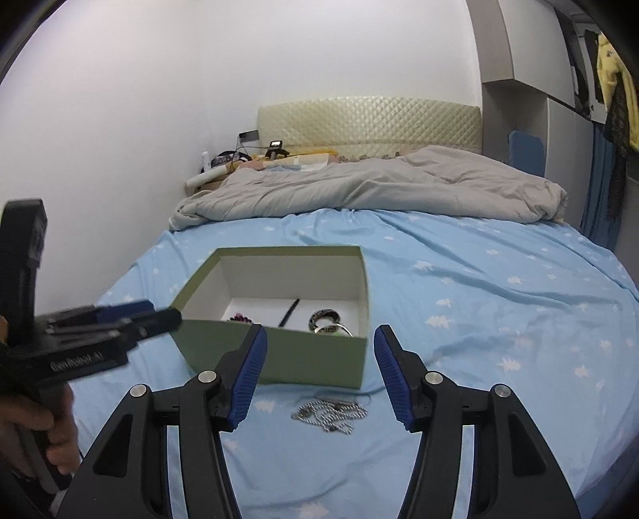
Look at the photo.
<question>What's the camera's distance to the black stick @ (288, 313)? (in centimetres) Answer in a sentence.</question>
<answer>Relative to the camera, the black stick @ (288, 313) sits at a depth of 39.5cm.</answer>
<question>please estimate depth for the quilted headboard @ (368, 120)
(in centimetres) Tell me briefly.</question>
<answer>The camera is separated from the quilted headboard @ (368, 120) by 150.3cm.</answer>
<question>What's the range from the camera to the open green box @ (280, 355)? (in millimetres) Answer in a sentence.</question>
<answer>The distance from the camera to the open green box @ (280, 355) is 247mm.</answer>
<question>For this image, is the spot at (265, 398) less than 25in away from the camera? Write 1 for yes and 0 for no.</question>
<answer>1</answer>
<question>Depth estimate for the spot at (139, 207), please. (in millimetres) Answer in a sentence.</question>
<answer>The z-distance from the camera to the spot at (139, 207) is 1058mm.</answer>
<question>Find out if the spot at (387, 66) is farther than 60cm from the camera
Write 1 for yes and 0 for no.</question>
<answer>1</answer>
